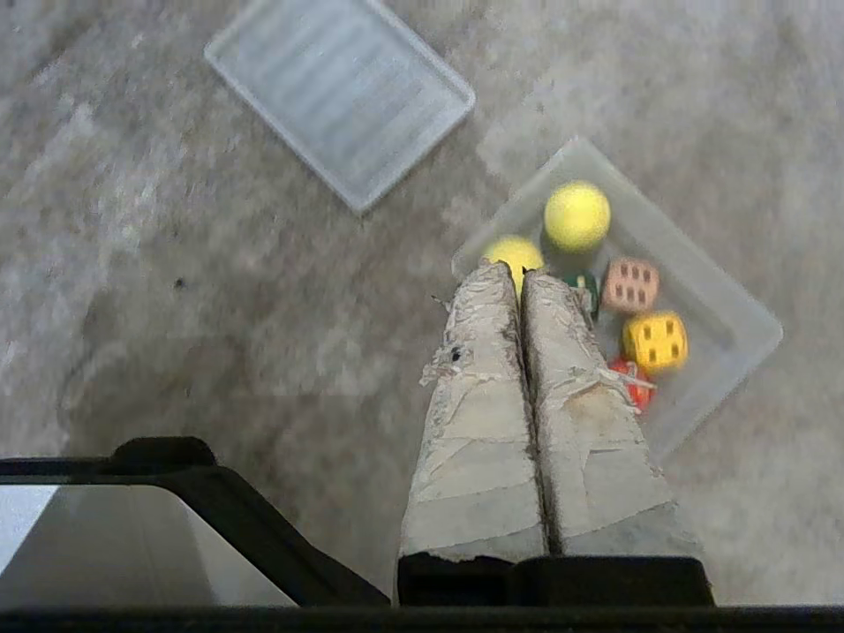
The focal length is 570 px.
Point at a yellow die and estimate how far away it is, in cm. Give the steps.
Pixel: (655, 342)
Opposite edges: (623, 349), (685, 335)
Size in pixels = √((685 − 623)² + (349 − 335)²) = 64 px
True size ≈ 5.8 cm
Depth = focal length × true size / size in pixels = 570 × 5.8 / 64 = 51.7 cm
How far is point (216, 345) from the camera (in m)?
0.614
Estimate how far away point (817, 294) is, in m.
0.581
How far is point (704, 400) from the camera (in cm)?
57.1
